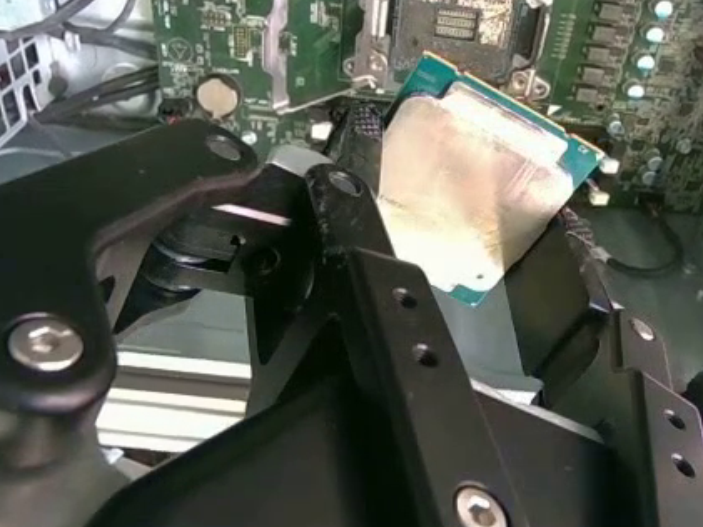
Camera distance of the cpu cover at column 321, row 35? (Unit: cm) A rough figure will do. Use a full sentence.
Measured from the camera, the cpu cover at column 321, row 35 is 31 centimeters away.

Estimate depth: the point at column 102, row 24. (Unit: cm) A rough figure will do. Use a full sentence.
The depth of the point at column 102, row 24 is 34 centimeters.

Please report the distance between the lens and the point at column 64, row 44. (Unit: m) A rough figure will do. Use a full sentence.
The distance between the lens and the point at column 64, row 44 is 0.35 meters.

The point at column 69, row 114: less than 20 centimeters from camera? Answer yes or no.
no

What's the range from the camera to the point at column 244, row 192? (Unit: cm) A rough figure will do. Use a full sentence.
The z-distance from the camera to the point at column 244, row 192 is 11 centimeters.

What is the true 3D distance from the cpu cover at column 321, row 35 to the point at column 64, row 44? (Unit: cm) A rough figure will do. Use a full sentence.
Between the cpu cover at column 321, row 35 and the point at column 64, row 44, the distance is 14 centimeters.

